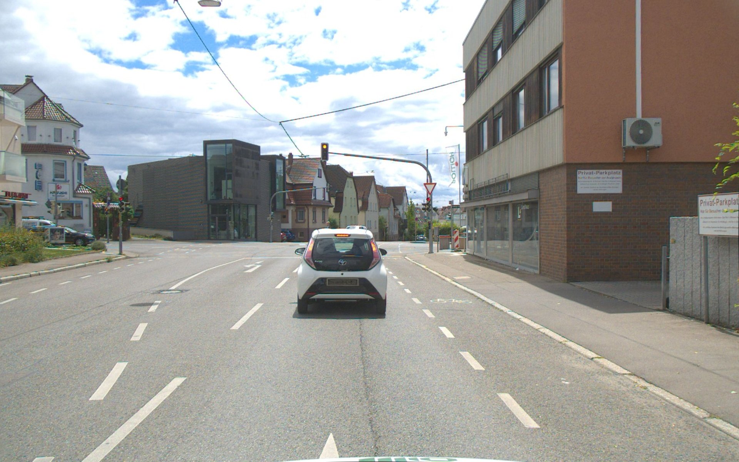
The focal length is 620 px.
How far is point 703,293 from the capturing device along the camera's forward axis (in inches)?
397

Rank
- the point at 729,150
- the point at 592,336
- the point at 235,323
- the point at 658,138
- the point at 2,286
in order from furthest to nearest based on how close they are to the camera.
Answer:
the point at 2,286
the point at 658,138
the point at 235,323
the point at 592,336
the point at 729,150

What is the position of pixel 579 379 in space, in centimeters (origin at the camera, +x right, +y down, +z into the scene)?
(215, 153, 653)

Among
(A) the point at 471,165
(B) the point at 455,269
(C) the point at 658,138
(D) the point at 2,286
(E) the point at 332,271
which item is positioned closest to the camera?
(E) the point at 332,271

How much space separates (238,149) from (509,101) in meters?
44.4

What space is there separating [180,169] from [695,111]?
186 ft

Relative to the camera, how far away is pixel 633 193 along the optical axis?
1636cm

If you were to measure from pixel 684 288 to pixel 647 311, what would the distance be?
2.46 ft

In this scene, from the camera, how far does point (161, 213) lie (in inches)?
2706

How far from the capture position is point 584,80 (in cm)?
1621

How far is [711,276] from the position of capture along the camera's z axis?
970 centimetres

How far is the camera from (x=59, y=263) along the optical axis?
25.5 m

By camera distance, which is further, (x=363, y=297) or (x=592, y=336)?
(x=363, y=297)

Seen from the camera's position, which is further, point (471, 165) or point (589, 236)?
point (471, 165)

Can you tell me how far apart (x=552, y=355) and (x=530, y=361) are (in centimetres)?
43

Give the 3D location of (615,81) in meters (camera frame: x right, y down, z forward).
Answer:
(6.27, -3.64, 16.23)

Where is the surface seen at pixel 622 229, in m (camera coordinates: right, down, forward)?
(6.38, 0.06, 16.06)

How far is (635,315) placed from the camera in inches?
426

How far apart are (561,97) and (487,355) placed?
10892 millimetres

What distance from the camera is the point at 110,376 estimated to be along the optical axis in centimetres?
640

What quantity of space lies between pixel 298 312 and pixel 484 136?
64.9 feet

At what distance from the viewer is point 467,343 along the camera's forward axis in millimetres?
8477

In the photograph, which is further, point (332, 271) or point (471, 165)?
point (471, 165)
